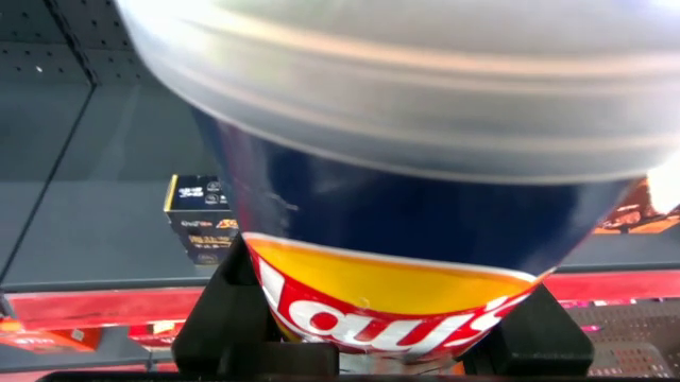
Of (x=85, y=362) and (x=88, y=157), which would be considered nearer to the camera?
(x=88, y=157)

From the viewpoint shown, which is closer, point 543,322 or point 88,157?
point 543,322

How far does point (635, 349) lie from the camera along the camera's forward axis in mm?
502

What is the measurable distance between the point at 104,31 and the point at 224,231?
27.3 centimetres

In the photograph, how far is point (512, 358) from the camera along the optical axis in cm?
7.0

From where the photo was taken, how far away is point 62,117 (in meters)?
0.42

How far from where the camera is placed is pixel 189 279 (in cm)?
33.2

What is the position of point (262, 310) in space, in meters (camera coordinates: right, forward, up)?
(-0.017, 0.079, -0.028)

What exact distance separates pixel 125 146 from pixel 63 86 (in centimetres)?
10.8

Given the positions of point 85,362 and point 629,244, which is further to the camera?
point 85,362

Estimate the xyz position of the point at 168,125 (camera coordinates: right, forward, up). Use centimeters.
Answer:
(-21.4, 43.5, 8.1)

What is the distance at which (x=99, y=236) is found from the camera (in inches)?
13.63

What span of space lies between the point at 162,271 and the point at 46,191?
16.4cm

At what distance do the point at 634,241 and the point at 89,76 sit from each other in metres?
0.71

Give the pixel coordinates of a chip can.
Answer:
(404, 212)

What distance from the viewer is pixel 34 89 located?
414 mm

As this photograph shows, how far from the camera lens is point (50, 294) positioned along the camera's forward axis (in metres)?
0.31

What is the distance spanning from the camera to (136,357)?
66.4 cm
